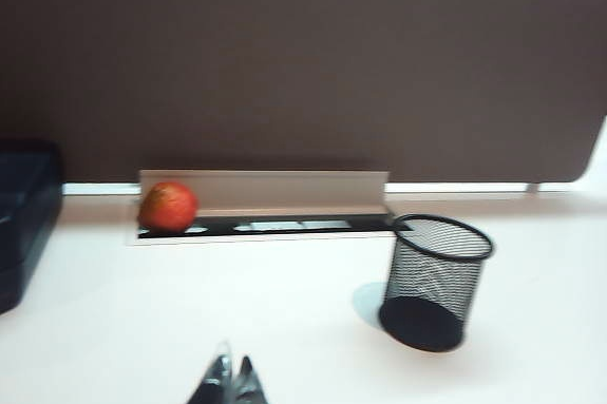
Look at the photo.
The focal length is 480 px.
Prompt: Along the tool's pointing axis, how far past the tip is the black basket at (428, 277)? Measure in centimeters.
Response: 26.3

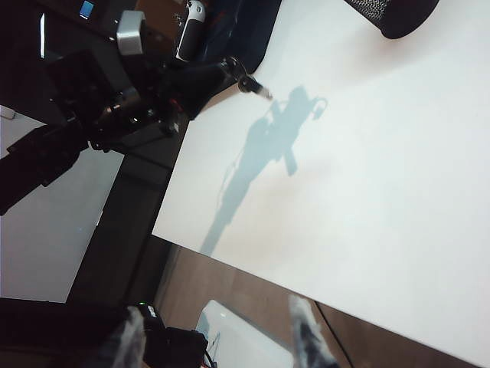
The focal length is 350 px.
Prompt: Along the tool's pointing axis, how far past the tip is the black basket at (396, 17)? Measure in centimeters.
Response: 39.6

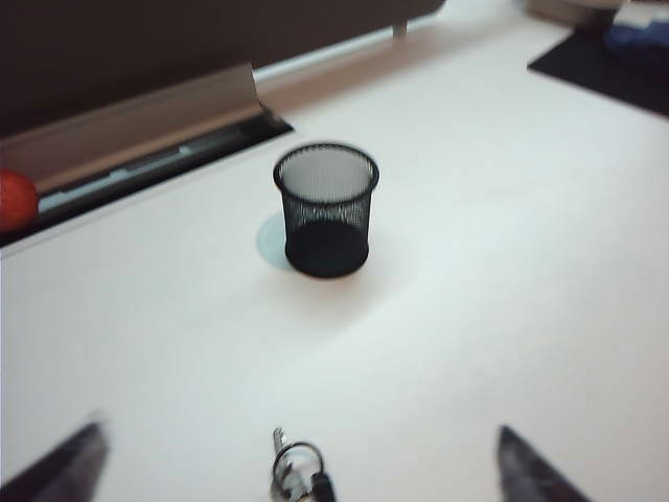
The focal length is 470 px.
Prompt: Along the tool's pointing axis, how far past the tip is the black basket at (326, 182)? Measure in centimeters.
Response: 36.7

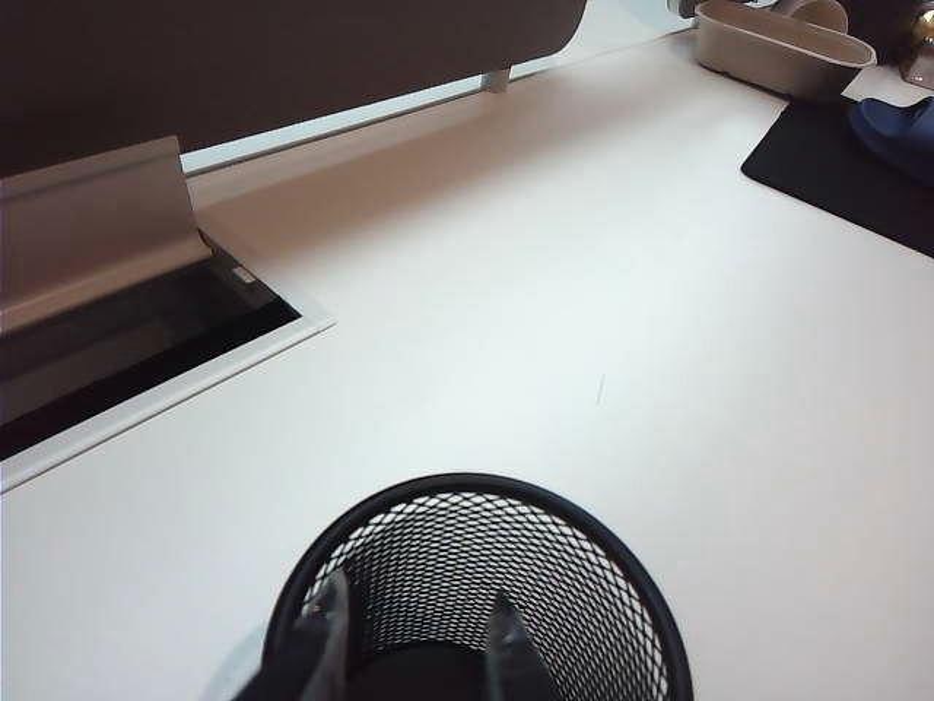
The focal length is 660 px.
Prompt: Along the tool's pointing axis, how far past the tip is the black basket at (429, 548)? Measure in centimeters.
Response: 7.0

